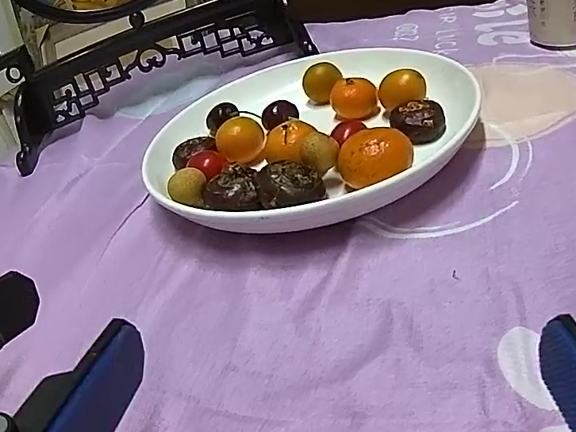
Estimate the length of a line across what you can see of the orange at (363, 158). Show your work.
Real size ≈ 4.6 cm
Opposite edges: (337, 169), (409, 141)
Size in the image = √((409 − 337)² + (169 − 141)²) = 77 px
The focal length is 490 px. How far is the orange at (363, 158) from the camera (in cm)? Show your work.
Depth = focal length × real size / size in the image = 490 × 4.6 / 77 = 29.3 cm
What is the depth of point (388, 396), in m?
0.189
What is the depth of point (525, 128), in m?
0.337
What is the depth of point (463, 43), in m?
0.518
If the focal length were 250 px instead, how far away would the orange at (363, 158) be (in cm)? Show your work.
Depth = focal length × real size / size in the image = 250 × 4.6 / 77 = 14.9 cm
